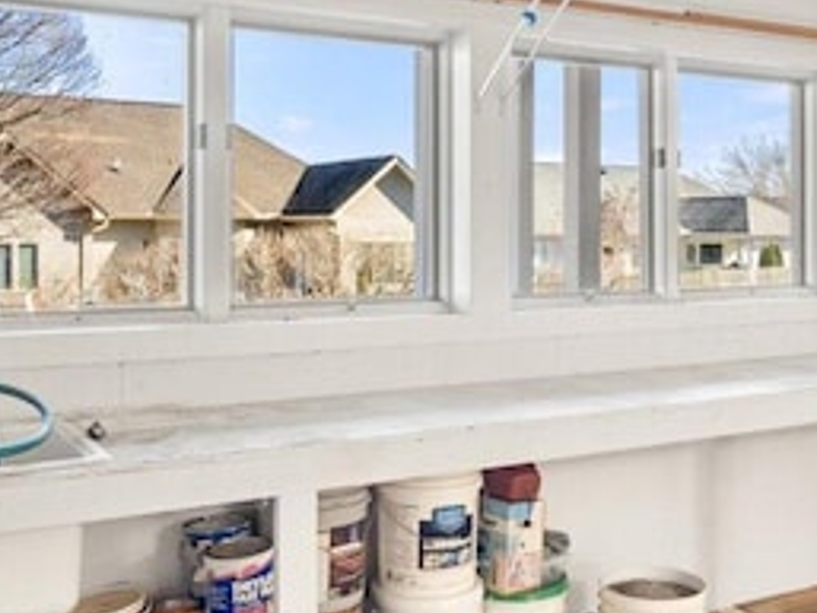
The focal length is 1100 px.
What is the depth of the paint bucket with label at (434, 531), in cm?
291.2
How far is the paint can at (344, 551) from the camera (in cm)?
288.7
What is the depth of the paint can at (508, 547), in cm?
314.3
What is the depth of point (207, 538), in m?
2.88
